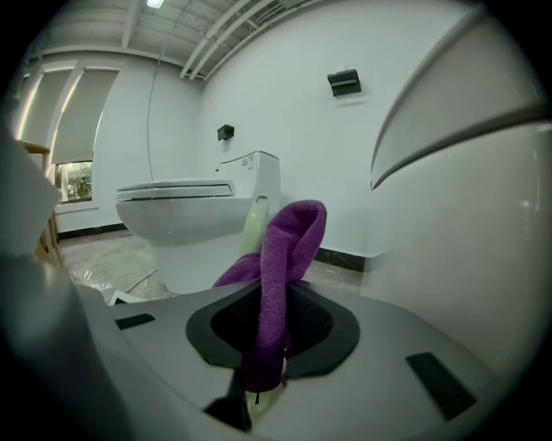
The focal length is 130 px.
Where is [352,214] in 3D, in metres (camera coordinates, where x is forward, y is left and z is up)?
(0.638, -0.412, 0.023)

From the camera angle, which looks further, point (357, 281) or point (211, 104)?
point (211, 104)

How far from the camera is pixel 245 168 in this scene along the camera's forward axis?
64.4 centimetres

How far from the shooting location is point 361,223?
2.006 ft

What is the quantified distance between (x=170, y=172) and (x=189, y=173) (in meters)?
0.31

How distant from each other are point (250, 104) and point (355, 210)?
127.1 cm

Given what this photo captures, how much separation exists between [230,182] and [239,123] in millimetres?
992

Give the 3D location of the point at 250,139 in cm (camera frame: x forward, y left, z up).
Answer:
(102.8, 22.0, 69.0)

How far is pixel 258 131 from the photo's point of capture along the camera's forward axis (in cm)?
96.1

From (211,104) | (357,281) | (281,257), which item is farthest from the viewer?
(211,104)

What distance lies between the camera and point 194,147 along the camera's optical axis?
72.69 inches

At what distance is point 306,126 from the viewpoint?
716 mm

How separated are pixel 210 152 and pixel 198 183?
58.05 inches

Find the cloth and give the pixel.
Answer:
(280, 276)

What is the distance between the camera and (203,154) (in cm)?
162.8

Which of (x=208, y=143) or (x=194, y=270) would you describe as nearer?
(x=194, y=270)

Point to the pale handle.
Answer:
(254,223)

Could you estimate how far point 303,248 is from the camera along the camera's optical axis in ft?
0.33

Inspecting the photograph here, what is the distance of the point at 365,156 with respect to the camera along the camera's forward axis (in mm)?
553
